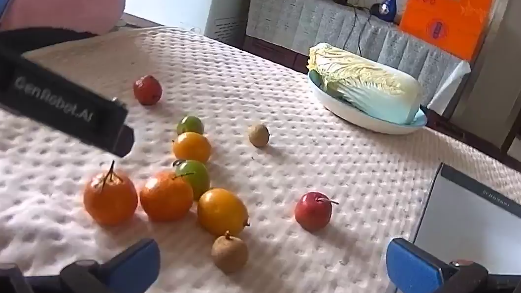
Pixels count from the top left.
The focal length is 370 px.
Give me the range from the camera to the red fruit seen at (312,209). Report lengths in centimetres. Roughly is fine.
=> 28 centimetres
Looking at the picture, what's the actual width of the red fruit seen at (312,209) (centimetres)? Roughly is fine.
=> 3 centimetres
